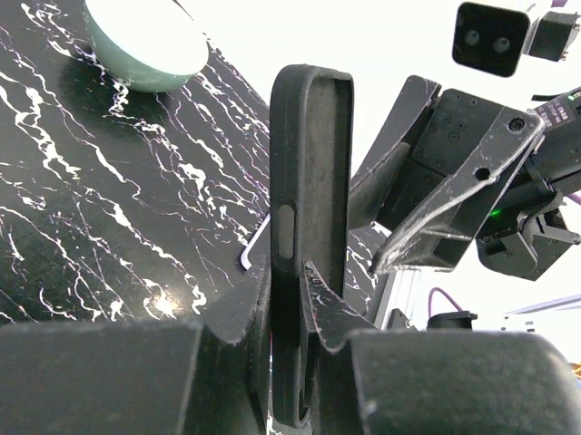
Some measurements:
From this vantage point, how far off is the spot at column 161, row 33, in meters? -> 0.497 meters
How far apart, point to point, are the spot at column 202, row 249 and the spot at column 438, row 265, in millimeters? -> 298 millimeters
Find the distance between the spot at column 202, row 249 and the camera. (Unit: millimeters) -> 438 millimeters
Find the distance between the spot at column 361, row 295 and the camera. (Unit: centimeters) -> 60.4 centimeters
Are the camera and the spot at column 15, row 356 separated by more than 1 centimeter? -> yes
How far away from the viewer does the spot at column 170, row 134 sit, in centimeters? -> 48.6 centimeters
